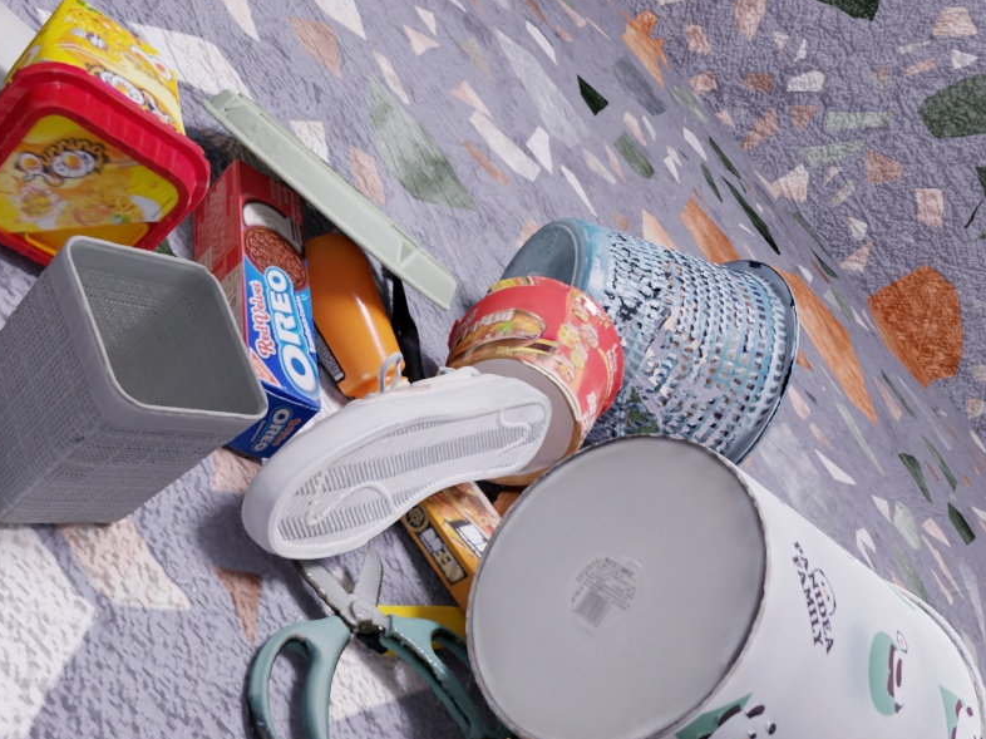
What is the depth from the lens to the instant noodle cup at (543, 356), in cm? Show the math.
Opposite edges: (529, 275), (529, 483)
Actual span parallel to the image plane ≈ 15.5 cm
Apparent span = 483 - 275 = 208 px
Focal length ≈ 1150 px
Distance = focal length × actual span / apparent span = 1150 × 15.5 / 208 = 85.7 cm
